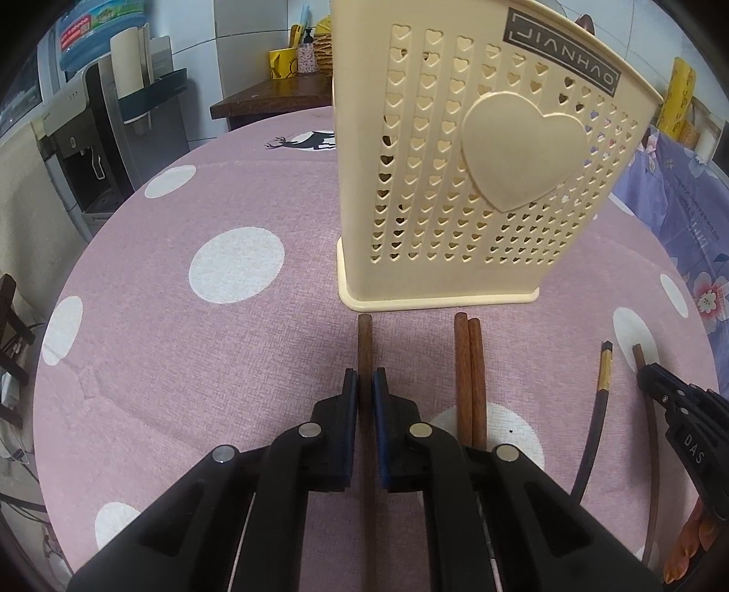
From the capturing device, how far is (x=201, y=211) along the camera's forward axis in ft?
0.672

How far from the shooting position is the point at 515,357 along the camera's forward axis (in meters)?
0.140

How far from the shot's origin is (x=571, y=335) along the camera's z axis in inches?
5.90

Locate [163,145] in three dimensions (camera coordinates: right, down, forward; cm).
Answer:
(-54.3, -43.4, 51.3)

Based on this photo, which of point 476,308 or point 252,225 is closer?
point 476,308

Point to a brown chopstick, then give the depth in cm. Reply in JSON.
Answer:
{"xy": [365, 337], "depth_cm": 14.4}

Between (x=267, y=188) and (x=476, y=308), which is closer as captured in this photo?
(x=476, y=308)

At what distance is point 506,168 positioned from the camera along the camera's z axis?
8.2cm

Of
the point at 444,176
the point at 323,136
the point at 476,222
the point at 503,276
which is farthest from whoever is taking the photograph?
the point at 323,136

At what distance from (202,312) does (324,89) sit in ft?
1.890

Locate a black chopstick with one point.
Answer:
(603, 378)

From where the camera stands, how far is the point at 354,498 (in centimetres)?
9.9

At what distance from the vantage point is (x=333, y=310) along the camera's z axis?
153 millimetres

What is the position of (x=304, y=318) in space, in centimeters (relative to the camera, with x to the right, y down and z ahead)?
(-3.3, 0.7, 15.0)

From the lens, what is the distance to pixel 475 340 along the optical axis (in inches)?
5.53

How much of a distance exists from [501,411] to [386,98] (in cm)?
14.3

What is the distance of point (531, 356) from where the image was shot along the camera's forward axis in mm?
141

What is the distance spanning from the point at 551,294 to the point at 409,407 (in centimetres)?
14.7

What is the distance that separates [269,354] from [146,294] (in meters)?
0.111
